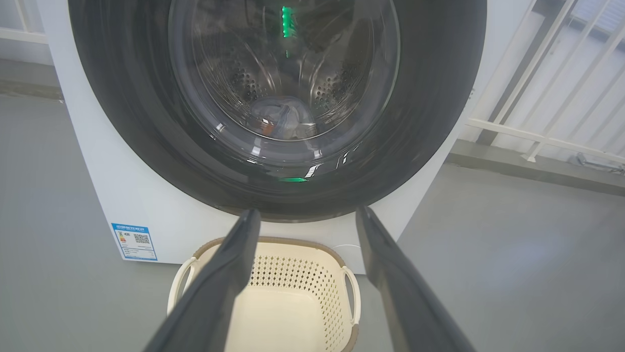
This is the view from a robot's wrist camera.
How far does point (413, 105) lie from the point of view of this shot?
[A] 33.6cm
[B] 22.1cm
A
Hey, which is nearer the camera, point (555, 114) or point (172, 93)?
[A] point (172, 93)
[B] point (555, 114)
A
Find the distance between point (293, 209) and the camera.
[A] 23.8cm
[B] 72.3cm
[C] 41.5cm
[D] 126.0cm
C
